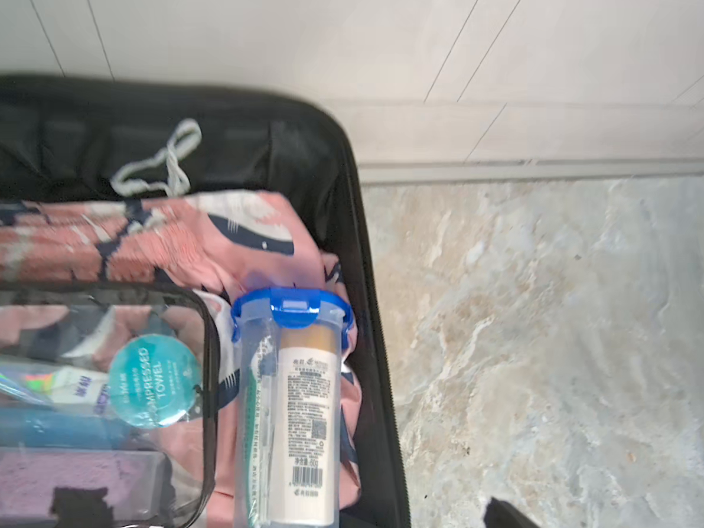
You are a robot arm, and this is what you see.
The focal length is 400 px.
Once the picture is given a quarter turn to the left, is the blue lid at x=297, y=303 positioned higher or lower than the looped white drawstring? higher
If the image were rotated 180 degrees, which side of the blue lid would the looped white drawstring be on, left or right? right
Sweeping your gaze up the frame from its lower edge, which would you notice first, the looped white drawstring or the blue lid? the blue lid
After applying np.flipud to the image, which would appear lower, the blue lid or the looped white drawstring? the looped white drawstring
